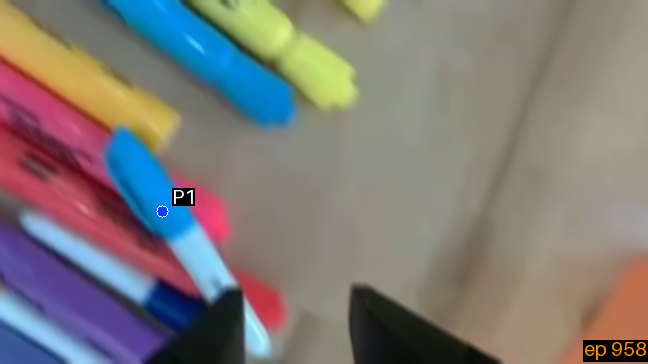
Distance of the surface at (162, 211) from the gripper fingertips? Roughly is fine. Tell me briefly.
Measured at the fingertips, my distance to the surface at (162, 211) is 6 cm.
